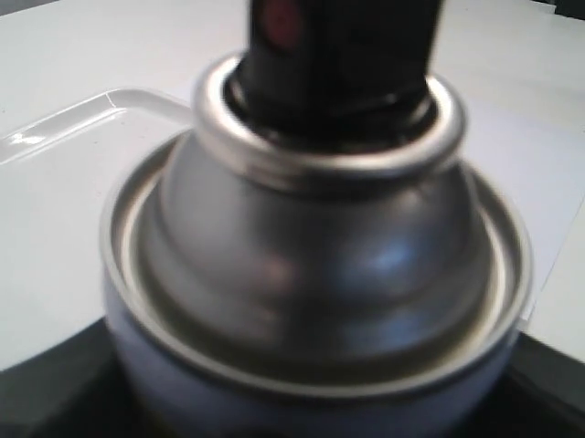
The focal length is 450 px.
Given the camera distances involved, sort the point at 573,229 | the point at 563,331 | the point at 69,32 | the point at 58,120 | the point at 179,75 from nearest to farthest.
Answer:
the point at 563,331 → the point at 573,229 → the point at 58,120 → the point at 179,75 → the point at 69,32

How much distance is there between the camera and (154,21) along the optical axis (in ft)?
1.62

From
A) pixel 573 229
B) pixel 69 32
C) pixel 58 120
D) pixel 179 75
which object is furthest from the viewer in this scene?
pixel 69 32

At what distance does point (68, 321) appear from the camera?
0.20 meters

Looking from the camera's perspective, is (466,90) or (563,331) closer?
(563,331)

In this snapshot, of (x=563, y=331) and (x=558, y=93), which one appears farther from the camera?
(x=558, y=93)

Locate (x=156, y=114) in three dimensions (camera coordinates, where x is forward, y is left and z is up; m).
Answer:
(0.339, 0.101, 0.063)

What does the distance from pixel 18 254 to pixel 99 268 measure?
4.2cm

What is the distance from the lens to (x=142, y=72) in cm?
39.5

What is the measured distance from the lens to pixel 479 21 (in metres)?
0.56

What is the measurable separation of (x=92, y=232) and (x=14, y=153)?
97 millimetres

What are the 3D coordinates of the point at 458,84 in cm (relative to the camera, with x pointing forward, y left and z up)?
(41.5, -15.3, 10.5)

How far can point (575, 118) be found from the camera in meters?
0.38

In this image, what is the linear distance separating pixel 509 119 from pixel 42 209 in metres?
0.34

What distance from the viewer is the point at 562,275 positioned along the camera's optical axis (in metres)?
0.24

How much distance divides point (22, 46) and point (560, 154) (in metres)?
0.47

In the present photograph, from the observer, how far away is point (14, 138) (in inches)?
11.83

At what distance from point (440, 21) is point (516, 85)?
17.6 centimetres

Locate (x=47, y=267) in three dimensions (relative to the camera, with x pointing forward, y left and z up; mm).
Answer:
(223, 119, -34)

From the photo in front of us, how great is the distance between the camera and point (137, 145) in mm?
307

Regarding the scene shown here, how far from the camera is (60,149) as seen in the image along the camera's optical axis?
0.30m

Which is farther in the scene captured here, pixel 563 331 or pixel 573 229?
pixel 573 229

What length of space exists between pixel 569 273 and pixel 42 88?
1.267 feet
